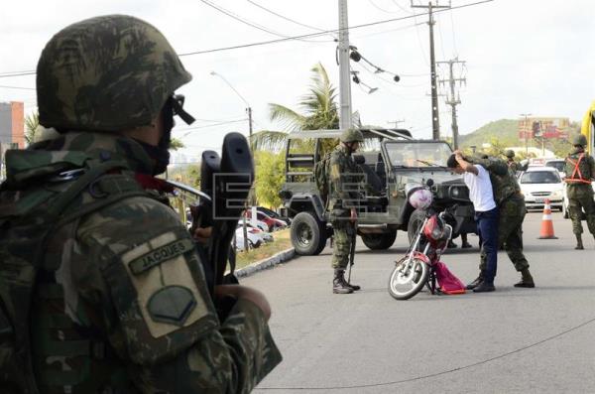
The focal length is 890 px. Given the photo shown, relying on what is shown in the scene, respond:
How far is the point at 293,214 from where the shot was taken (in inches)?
672

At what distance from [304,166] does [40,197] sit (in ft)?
51.3

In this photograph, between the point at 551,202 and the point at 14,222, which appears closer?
the point at 14,222

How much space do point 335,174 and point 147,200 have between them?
8404 millimetres

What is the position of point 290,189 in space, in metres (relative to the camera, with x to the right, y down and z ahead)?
(-0.14, -0.15, 16.53)

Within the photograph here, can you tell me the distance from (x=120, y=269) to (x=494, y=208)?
8.90m

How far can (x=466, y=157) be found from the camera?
399 inches

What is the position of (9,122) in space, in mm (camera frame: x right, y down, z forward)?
(-5183, -1338, 16016)

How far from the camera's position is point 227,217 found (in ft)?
6.46

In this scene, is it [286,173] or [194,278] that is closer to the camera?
[194,278]

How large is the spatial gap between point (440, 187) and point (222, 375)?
1349 cm

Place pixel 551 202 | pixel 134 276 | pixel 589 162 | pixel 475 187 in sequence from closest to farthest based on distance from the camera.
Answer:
pixel 134 276, pixel 475 187, pixel 589 162, pixel 551 202

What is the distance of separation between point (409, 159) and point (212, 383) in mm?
14545

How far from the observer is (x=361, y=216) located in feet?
51.4

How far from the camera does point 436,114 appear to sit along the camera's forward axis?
155 feet

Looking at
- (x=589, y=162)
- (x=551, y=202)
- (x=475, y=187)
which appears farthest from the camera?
(x=551, y=202)

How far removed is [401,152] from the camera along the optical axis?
1605 centimetres

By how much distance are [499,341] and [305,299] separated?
130 inches

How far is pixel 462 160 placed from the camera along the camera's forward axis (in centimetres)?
999

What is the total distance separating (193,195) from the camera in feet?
6.84

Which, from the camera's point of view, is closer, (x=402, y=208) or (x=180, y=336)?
(x=180, y=336)

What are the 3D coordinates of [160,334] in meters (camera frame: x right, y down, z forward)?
(-0.24, 0.25, 1.58)

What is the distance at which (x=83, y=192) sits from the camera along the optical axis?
65.6 inches
